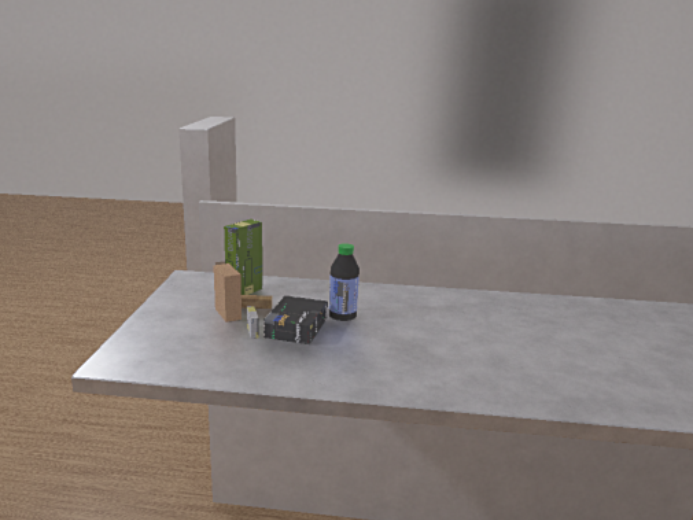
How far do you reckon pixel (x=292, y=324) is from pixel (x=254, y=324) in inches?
2.8 inches
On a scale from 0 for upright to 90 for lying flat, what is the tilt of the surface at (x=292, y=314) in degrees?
90°
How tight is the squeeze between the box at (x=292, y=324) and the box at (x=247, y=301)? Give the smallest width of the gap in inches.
1.2 inches
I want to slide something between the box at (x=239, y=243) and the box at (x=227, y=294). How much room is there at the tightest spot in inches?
1.6 inches
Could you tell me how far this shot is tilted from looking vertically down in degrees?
71°
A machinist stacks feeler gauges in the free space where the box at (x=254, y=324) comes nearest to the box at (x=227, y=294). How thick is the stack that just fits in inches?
1.4 inches
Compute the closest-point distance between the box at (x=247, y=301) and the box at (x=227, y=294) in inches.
0.4 inches
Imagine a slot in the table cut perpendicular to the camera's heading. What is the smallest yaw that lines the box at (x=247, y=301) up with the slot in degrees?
2°
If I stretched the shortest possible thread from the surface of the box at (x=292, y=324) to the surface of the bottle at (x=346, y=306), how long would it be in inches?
0.3 inches
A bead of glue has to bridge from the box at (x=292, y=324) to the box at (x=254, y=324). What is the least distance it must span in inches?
0.3 inches
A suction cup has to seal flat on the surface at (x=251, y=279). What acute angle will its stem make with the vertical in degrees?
90°
